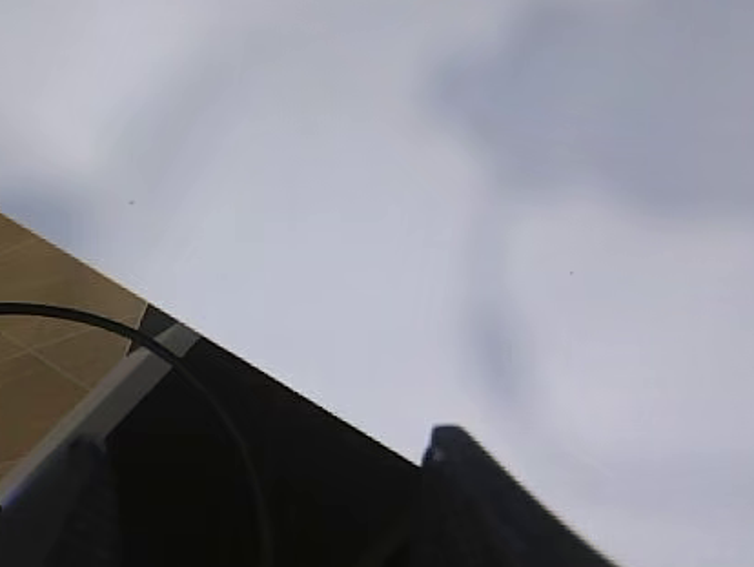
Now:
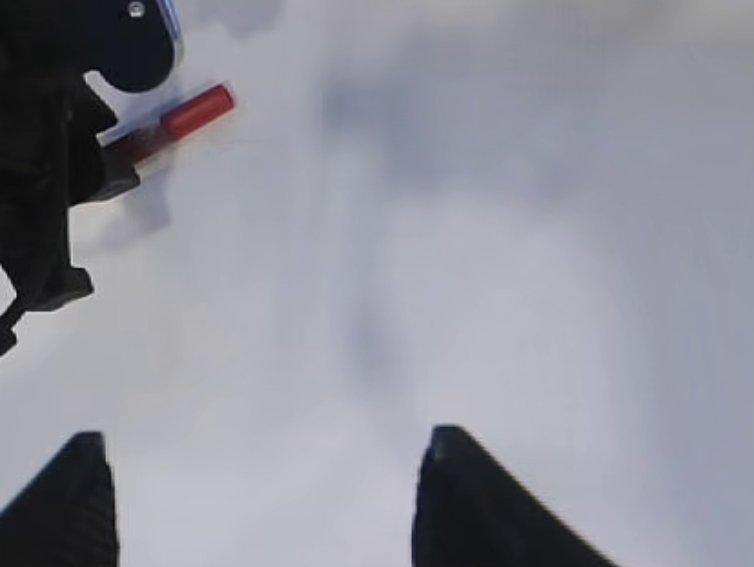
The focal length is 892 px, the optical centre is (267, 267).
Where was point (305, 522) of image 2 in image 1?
[525, 377]
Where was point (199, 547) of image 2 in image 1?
[384, 367]
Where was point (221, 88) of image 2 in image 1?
out of view
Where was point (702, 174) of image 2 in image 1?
out of view
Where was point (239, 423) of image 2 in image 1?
[479, 240]
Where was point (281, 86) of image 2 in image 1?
out of view
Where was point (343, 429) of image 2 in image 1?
[614, 284]
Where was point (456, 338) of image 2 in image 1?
out of view
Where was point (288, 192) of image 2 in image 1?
out of view
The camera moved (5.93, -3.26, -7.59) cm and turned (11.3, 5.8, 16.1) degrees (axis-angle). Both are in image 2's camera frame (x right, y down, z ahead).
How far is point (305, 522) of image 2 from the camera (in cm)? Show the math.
Same point in image 1: (525, 377)
Lens distortion: small
With the camera's turn undone = (525, 377) rotated by (-11.3, -5.8, -16.1) degrees = (483, 489)
Disparity in x = 483 - 305 = 178 px
Pixels from centre = 483 - 267 = 216 px
Depth = (focal length · move right - pixels from centre · move ahead) / disparity = (892 · 5.93 - 216 · (-7.59)) / 178 = (5289.56 - (-1639.44)) / 178 = 6929 / 178 = 38.9 cm
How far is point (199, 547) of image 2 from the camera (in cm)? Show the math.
Same point in image 1: (384, 367)
Lens distortion: small
With the camera's turn undone = (384, 367) rotated by (-11.3, -5.8, -16.1) degrees = (346, 522)
Disparity in x = 346 - 199 = 147 px
Pixels from centre = 346 - 267 = 79 px
Depth = (focal length · move right - pixels from centre · move ahead) / disparity = (892 · 5.93 - 79 · (-7.59)) / 147 = (5289.56 - (-599.61)) / 147 = 5889.17 / 147 = 40.1 cm
